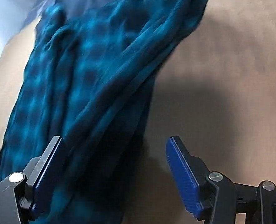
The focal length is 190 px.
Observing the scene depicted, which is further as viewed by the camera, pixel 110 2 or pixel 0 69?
pixel 0 69

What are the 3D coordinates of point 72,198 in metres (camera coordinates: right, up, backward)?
(-0.067, -0.095, -0.183)

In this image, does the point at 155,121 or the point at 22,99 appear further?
the point at 22,99

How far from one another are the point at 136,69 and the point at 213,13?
6.18 inches

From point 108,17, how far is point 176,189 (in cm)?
29.0

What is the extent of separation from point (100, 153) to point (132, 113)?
0.167 feet

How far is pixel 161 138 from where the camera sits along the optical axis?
0.667 feet

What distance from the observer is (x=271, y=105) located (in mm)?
156

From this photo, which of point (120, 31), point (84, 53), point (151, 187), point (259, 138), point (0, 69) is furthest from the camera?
point (0, 69)

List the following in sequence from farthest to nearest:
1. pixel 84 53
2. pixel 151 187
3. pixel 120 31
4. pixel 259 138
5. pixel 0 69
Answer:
1. pixel 0 69
2. pixel 84 53
3. pixel 120 31
4. pixel 151 187
5. pixel 259 138

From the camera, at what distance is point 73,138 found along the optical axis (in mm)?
165

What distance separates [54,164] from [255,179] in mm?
164

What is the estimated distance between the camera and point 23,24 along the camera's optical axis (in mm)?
687

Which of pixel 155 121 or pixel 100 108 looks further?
pixel 155 121

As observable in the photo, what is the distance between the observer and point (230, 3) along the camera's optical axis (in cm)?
21.2

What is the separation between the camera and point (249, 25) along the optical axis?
191 mm

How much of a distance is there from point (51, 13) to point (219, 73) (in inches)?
15.43

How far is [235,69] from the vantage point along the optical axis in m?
0.186

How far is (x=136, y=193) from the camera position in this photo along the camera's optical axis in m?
0.194

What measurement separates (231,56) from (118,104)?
0.140 meters

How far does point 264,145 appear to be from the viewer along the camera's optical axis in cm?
14.9

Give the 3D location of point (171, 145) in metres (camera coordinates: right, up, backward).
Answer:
(0.019, -0.019, -0.108)

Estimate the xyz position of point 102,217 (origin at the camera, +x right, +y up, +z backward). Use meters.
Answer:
(-0.034, -0.114, -0.180)
